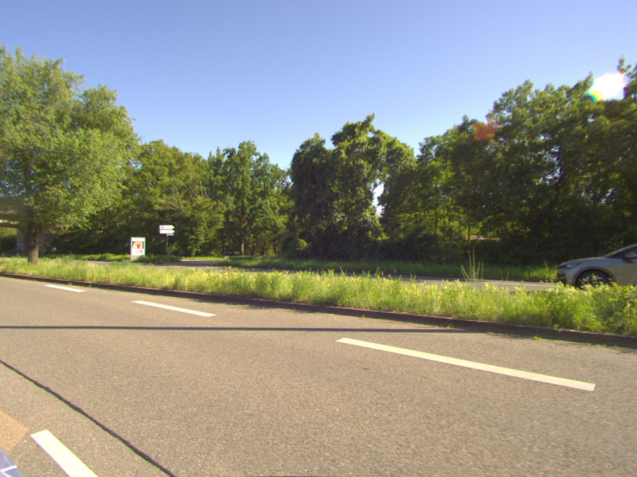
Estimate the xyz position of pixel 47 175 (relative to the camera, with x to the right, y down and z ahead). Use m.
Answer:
(-11.56, -2.59, 16.15)

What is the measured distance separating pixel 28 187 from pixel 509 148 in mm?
24960

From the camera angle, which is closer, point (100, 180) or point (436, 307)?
point (436, 307)

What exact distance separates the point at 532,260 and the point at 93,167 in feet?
81.0

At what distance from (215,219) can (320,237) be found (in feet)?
56.1

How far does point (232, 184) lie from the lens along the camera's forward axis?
47383 millimetres

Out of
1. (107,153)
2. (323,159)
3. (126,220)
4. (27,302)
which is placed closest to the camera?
(27,302)

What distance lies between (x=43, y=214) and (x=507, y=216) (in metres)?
27.0

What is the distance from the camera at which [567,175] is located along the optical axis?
2252 centimetres

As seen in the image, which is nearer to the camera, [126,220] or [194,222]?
[194,222]

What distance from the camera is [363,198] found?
31423mm

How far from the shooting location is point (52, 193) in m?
16.3

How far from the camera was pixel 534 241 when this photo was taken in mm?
25006

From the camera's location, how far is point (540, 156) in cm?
2363

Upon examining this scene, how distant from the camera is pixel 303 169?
32944mm

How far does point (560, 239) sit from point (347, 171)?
14397 mm

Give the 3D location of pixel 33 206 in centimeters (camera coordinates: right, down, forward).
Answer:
(-1172, -129, 1556)

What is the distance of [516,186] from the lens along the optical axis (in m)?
21.8

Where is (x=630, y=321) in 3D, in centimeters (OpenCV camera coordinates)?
(463, 120, 627)

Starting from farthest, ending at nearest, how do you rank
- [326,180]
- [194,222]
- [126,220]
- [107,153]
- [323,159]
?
[126,220], [194,222], [323,159], [326,180], [107,153]

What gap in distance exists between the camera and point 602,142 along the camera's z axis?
20002 mm

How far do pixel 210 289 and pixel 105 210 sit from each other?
13.4m

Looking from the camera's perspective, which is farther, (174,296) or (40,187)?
(40,187)
